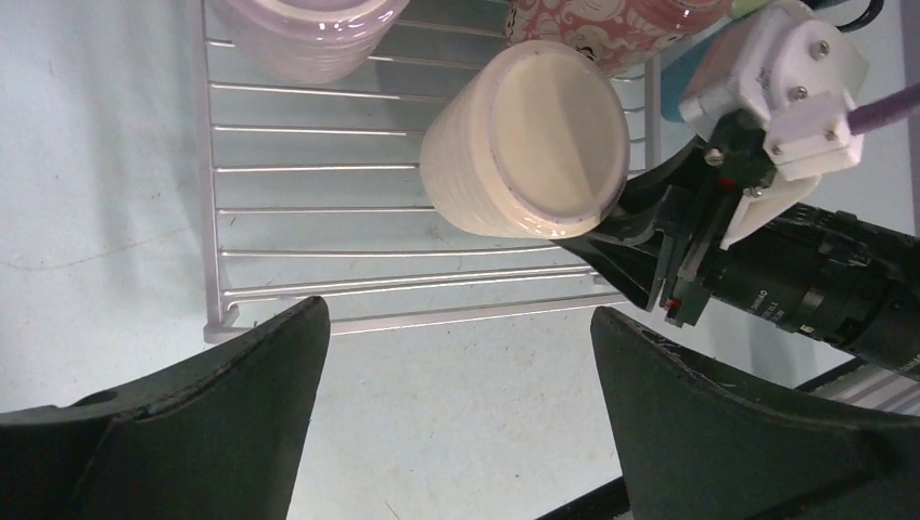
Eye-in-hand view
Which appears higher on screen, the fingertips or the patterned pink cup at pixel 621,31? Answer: The patterned pink cup at pixel 621,31
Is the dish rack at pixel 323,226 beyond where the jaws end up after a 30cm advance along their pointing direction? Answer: No
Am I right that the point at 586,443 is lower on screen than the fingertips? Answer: Yes
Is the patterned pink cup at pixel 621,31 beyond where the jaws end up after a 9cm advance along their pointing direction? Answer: Yes
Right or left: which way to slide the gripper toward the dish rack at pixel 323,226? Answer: Left
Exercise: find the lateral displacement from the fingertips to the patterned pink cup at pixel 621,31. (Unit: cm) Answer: Right 8.5cm
